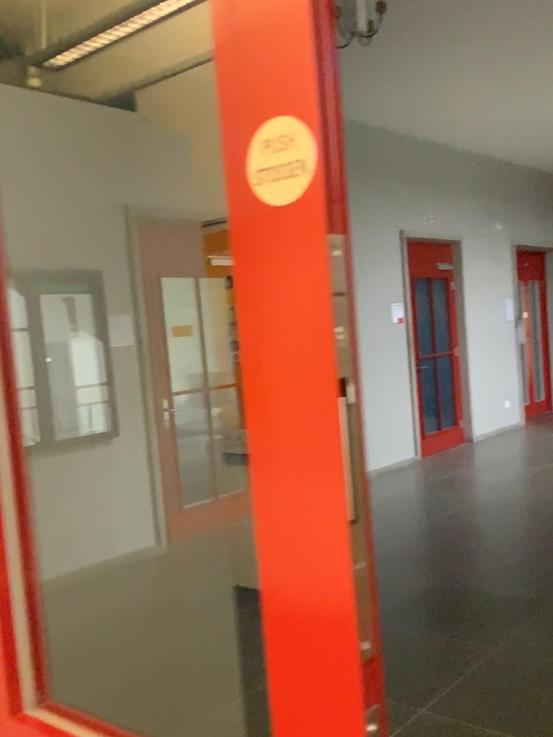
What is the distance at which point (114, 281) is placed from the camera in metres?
1.37

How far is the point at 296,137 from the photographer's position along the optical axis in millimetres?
542

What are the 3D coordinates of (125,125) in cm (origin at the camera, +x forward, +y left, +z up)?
(139, 26, 42)

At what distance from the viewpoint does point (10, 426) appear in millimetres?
894

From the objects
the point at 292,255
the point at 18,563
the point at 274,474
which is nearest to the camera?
the point at 292,255

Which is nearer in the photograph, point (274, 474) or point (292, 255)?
point (292, 255)

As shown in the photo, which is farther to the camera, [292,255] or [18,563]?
[18,563]

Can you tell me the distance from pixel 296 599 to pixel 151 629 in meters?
0.90

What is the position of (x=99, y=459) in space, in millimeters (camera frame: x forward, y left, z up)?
(1325, 297, -153)

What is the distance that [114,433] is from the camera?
135 cm

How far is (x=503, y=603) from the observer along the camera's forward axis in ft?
13.1

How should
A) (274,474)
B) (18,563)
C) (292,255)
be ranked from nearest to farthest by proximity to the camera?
(292,255), (274,474), (18,563)

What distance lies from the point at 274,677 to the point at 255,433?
0.19 meters

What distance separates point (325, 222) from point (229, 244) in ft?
0.29

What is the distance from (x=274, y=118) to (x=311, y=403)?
0.20m

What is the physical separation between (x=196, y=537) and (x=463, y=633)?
102 inches

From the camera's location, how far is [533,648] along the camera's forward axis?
3.44 meters

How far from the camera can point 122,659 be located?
1346mm

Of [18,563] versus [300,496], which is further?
[18,563]

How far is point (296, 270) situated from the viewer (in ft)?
1.82

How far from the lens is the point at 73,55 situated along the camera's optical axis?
3404 millimetres

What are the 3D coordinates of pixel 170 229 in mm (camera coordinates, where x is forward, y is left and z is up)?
(1469, 197, 258)

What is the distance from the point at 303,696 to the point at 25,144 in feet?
3.16
